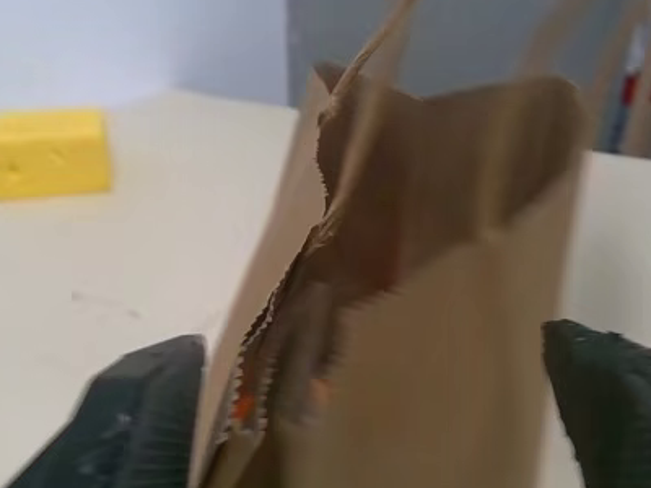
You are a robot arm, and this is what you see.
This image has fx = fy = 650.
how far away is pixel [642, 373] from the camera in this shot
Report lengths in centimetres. 7.5
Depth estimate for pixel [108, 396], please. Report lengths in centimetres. 7.5
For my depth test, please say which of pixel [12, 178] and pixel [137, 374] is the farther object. pixel [12, 178]
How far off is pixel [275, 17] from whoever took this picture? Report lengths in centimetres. 98.1
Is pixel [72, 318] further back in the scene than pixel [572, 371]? yes
